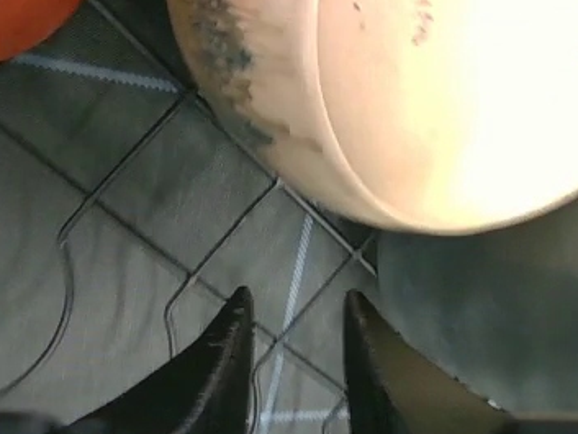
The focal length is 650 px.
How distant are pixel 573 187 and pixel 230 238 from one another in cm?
11.1

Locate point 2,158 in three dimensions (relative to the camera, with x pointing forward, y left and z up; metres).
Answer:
(0.172, 0.075, 0.015)

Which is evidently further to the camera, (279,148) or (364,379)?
(279,148)

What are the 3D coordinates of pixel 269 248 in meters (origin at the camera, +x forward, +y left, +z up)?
(0.211, 0.006, -0.010)

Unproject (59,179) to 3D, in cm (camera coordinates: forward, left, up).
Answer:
(17.9, 6.3, 1.0)

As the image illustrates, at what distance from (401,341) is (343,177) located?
3.0 centimetres

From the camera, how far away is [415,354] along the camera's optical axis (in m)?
0.10

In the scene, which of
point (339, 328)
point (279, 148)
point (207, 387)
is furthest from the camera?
point (339, 328)

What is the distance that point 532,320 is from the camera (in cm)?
14.1

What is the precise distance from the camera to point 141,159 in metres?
0.19

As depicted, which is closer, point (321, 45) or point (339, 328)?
point (321, 45)

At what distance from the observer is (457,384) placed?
0.09 m

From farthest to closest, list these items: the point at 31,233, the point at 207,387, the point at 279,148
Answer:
the point at 31,233, the point at 279,148, the point at 207,387

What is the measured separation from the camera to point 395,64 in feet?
0.32

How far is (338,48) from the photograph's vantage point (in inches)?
3.79

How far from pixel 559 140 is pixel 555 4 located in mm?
25

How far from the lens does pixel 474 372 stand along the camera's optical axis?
0.17 metres

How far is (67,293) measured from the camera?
18.8 cm

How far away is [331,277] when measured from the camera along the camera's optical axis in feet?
0.73

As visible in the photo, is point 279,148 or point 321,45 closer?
point 321,45

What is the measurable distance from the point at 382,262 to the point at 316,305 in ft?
0.12

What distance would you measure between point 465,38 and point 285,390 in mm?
160
